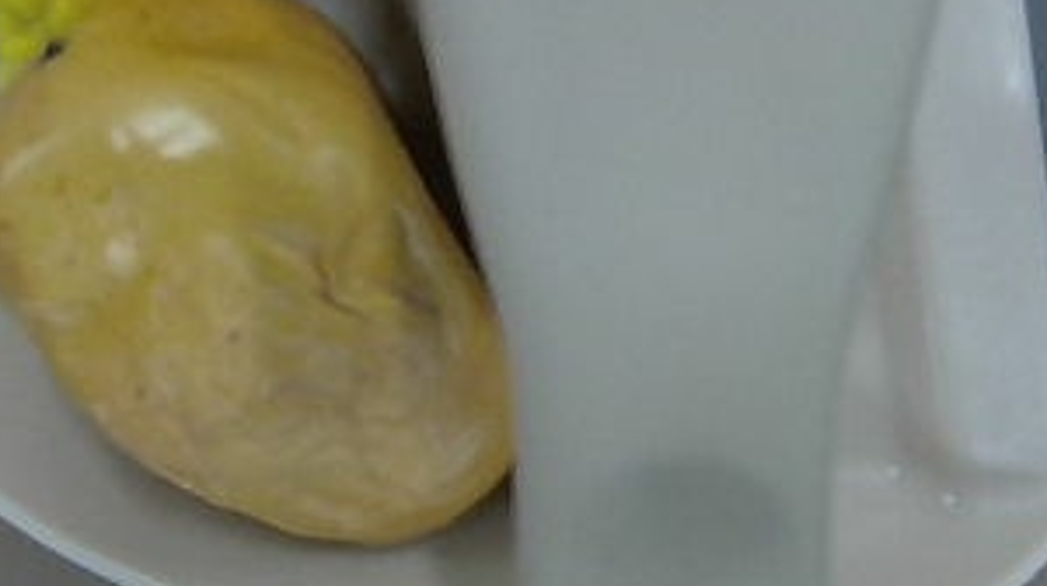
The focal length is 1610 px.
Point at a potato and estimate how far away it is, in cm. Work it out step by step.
Position in the image: (211, 231)
Edges: (88, 20), (386, 541)
Span in the image = sqrt((386 - 88)^2 + (541 - 20)^2) = 600 px
Physical span ≈ 8.1 cm
Depth = focal length * physical span / span in the image = 1610 * 8.1 / 600 = 21.7 cm
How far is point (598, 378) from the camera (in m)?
0.11
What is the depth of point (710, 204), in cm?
11.0
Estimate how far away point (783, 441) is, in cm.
11.5
